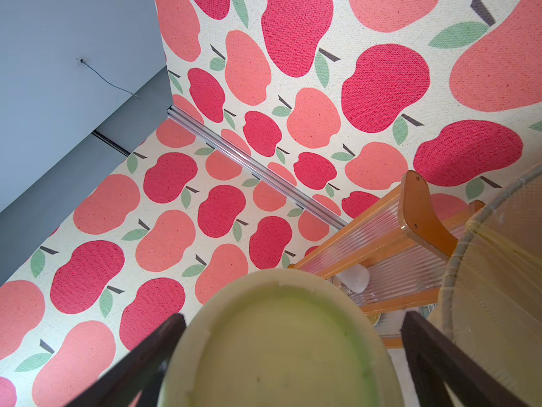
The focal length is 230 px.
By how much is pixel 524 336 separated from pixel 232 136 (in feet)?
2.698

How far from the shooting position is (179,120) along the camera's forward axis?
34.82 inches

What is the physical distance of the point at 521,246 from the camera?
0.203 meters

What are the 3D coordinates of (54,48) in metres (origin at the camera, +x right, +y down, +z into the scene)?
(-1.323, -0.893, 1.503)

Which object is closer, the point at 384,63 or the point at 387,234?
the point at 387,234

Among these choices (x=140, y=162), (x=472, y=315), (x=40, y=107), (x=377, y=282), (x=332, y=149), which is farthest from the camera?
(x=40, y=107)

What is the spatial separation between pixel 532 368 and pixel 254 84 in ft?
2.133

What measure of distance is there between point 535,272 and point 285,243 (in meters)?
0.678

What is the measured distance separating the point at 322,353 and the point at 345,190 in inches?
26.76

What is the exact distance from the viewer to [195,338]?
0.263ft

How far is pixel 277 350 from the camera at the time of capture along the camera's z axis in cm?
8.4

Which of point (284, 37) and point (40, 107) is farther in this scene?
point (40, 107)

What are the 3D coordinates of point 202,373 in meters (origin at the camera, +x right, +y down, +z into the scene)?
(-0.022, 0.051, 0.077)

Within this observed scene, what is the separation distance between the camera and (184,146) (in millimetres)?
873

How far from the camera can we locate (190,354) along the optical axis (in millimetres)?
77

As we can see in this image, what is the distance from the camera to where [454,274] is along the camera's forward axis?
21.5 centimetres

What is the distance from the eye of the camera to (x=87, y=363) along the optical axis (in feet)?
2.146
